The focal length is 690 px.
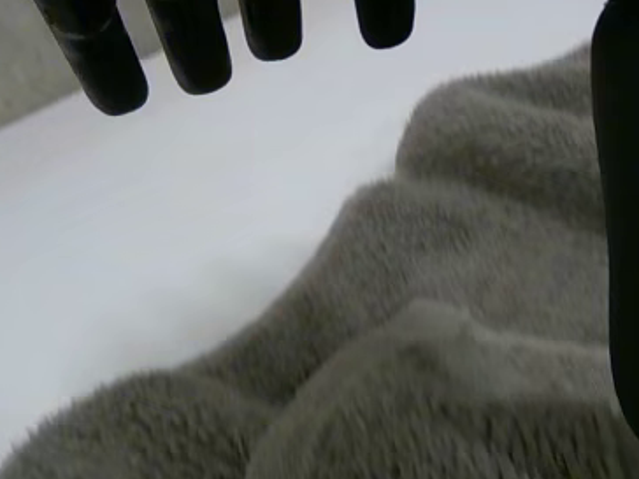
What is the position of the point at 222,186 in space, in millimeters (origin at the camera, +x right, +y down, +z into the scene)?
(-66, -36, 491)

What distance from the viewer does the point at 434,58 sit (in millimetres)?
561

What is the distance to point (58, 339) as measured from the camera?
0.407m

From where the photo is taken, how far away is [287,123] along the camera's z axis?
0.533 metres

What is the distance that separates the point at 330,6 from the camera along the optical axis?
666 mm

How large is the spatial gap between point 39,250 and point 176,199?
93mm

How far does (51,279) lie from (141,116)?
0.180 meters

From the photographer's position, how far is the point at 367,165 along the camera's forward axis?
480mm

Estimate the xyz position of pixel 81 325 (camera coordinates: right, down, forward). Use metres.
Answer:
(-0.136, 0.050, 0.413)

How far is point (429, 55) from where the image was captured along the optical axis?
1.859 feet

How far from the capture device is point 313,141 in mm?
511

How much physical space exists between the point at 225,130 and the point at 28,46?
0.198 metres

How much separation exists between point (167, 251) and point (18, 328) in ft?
0.313

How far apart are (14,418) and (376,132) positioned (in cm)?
29.4

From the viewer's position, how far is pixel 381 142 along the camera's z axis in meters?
0.495

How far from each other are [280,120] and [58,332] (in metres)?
0.226

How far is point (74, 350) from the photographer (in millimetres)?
399

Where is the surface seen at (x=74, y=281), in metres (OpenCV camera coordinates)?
(-0.149, 0.026, 0.442)
